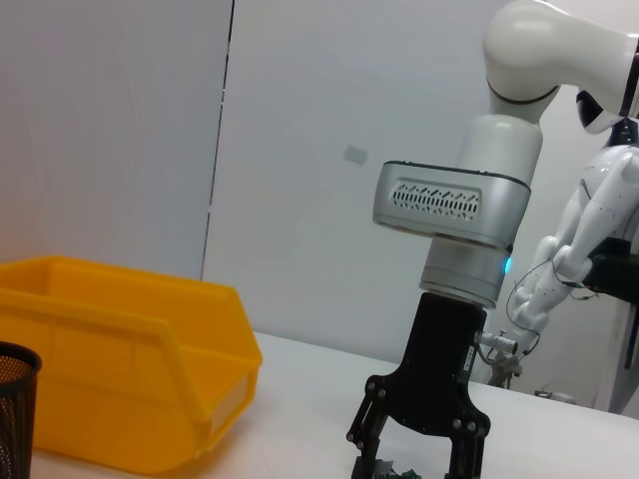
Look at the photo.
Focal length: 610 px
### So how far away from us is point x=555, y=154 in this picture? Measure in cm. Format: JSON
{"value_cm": 233.9}

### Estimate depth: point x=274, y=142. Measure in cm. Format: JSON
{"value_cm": 83.2}

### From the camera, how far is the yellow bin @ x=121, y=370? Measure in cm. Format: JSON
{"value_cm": 42.5}

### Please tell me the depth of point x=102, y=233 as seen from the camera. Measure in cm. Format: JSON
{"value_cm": 64.4}

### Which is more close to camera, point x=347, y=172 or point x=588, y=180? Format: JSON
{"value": "point x=347, y=172"}

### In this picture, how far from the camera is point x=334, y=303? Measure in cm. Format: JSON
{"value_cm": 83.0}

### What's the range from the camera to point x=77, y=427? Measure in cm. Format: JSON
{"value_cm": 44.1}

